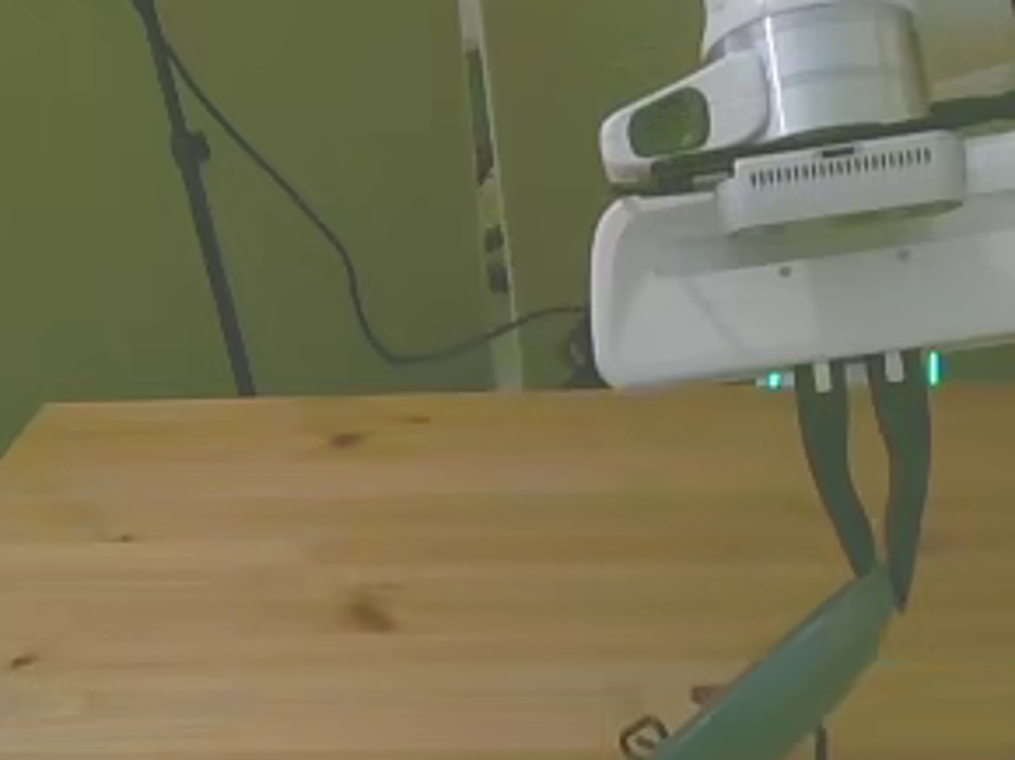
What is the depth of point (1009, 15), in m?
0.560
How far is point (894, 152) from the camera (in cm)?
51.7
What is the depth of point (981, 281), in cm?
50.9
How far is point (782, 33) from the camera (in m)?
0.497
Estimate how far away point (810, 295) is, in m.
0.516
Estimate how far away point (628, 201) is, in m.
0.517
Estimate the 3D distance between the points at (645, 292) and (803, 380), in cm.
6.9
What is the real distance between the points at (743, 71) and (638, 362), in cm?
11.4
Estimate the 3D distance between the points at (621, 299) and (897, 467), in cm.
12.4
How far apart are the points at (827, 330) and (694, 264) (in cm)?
5.7
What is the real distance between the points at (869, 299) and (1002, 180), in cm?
6.7
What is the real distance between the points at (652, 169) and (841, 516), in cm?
15.0
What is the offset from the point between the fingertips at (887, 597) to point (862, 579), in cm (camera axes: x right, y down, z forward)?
-1.1, -0.7, -1.0
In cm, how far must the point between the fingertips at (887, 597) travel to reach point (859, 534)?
2.9
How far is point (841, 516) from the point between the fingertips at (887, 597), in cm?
3.7
